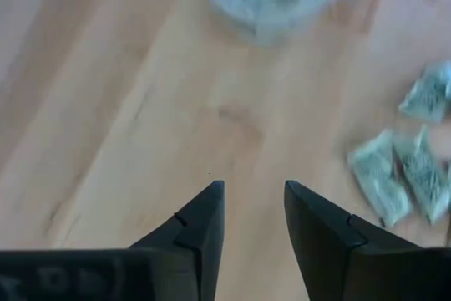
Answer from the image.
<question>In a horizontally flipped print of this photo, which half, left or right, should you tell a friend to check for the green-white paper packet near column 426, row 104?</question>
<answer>Left.</answer>
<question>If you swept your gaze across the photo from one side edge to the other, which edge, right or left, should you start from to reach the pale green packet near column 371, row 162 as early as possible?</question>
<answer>Right.</answer>
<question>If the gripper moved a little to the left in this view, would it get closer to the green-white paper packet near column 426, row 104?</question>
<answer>No.</answer>
